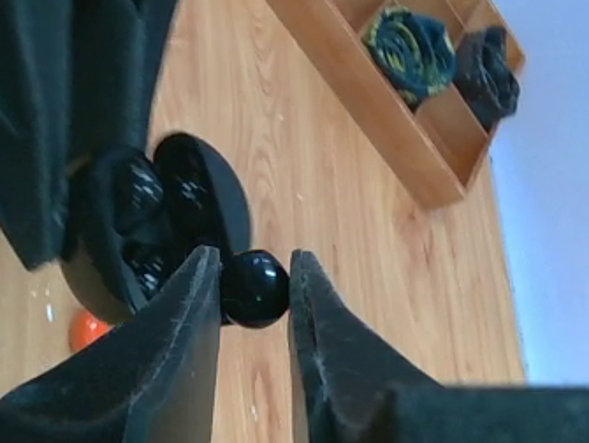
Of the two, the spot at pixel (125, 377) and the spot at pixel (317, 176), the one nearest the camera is the spot at pixel (125, 377).
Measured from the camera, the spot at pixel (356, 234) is 56.3 cm away.
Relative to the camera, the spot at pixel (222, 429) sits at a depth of 43.0 cm.
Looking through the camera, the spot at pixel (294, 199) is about 52.2 cm away.
